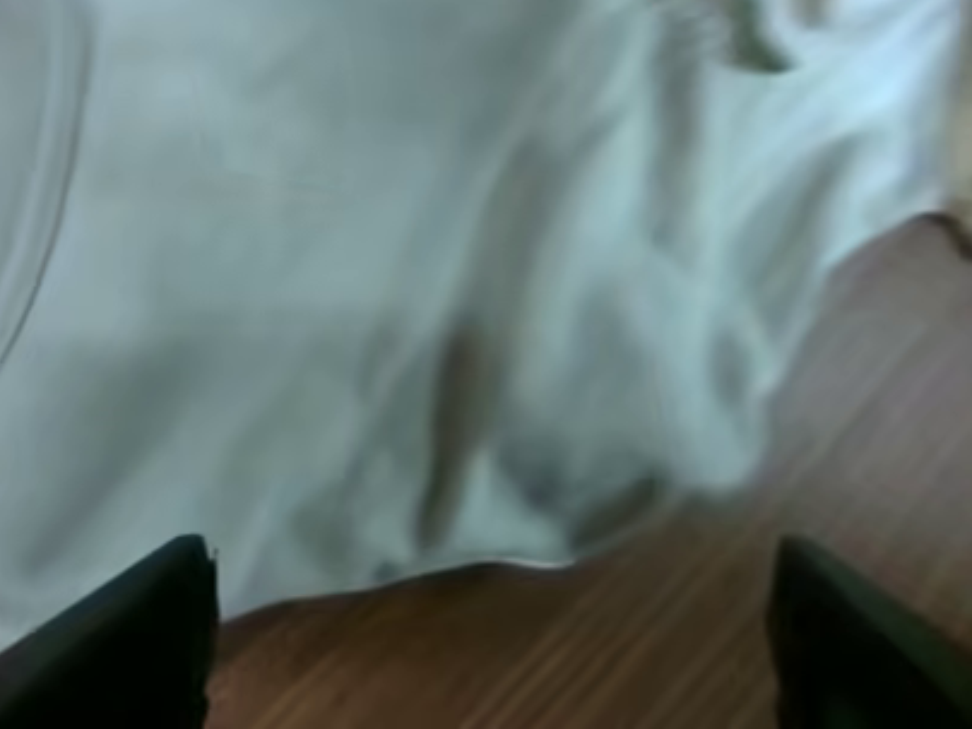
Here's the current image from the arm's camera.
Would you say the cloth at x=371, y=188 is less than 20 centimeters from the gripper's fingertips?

Yes

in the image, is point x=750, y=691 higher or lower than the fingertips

Lower

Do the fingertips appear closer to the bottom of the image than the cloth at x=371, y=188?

Yes

